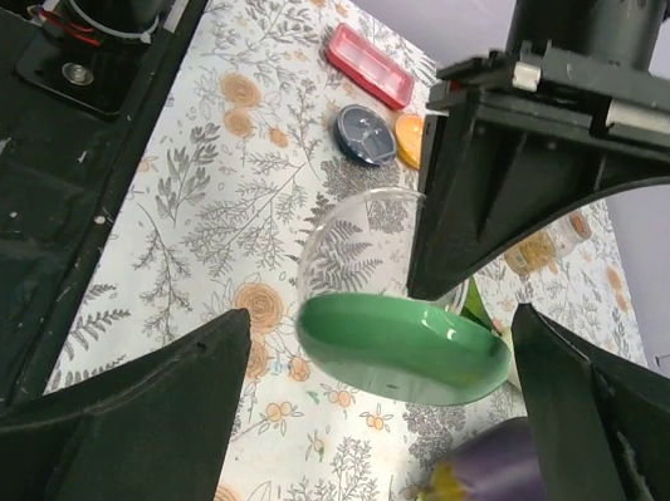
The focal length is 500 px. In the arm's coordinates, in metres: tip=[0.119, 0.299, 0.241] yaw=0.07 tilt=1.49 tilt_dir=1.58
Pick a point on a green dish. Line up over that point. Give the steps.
Green dish: pixel (406, 350)
Spot straight below the gripper: (167, 453)
Gap right in the picture ≈ 0.004 m
Gap up in the picture ≈ -0.011 m, after correcting for the viewing angle (in raw pixels, the point is above the landing spot)
Picture right, in the arm's axes = (cos(yaw), sin(yaw)) = (cos(0.07), sin(0.07)) = (0.998, 0.070)
Picture up, in the arm's axes = (-sin(yaw), cos(yaw)) = (-0.070, 0.998)
Move = gap right · picture right + gap up · picture up = 0.004 · (0.998, 0.070) + (-0.011) · (-0.070, 0.998) = (0.005, -0.011) m
Target = tip + move = (0.119, 0.299) + (0.005, -0.011) = (0.124, 0.288) m
Length of the move = √(0.005² + (-0.011)²) = 0.012 m
Lined up before the move (within 0.02 m)? 0.012 < 0.02, so yes
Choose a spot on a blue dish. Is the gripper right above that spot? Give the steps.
Blue dish: pixel (362, 132)
Spot straight below the gripper: (167, 453)
Gap right in the picture ≈ 0.113 m
Gap up in the picture ≈ 0.335 m
Picture right, in the arm's axes = (cos(yaw), sin(yaw)) = (cos(0.07), sin(0.07)) = (0.998, 0.070)
Picture up, in the arm's axes = (-sin(yaw), cos(yaw)) = (-0.070, 0.998)
Move = gap right · picture right + gap up · picture up = 0.113 · (0.998, 0.070) + 0.335 · (-0.070, 0.998) = (0.089, 0.342) m
Target = tip + move = (0.119, 0.299) + (0.089, 0.342) = (0.208, 0.641) m
Length of the move = √(0.089² + 0.342²) = 0.353 m
Lined up (within 0.02 m)? 0.353 ≥ 0.02, so no
